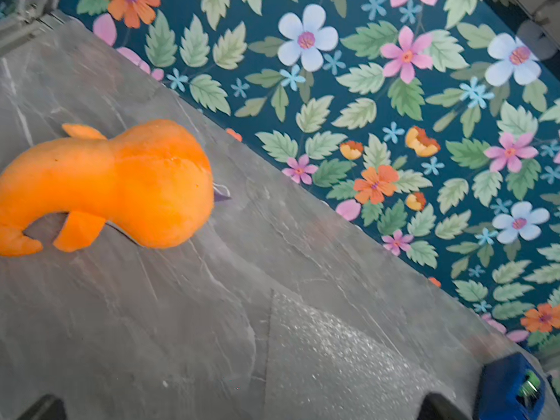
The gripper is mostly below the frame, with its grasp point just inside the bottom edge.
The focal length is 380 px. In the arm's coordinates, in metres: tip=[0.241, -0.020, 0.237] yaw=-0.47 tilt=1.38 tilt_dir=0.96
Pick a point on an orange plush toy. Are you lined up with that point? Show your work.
Orange plush toy: at (136, 180)
Going straight down, the gripper lands: below the image
Gap right in the image ≈ -0.018 m
Gap up in the image ≈ 0.228 m
Image right, in the arm's axes = (cos(yaw), sin(yaw)) = (cos(-0.47), sin(-0.47)) = (0.892, -0.453)
Image up, in the arm's axes = (-sin(yaw), cos(yaw)) = (0.453, 0.892)
Move = gap right × image right + gap up × image up = -0.018 × (0.892, -0.453) + 0.228 × (0.453, 0.892) = (0.087, 0.212) m
Goal = tip + move = (0.241, -0.020) + (0.087, 0.212) = (0.328, 0.192) m
Distance to move = √(0.087² + 0.212²) = 0.229 m
Lined up (within 0.02 m)? 0.229 ≥ 0.02, so no
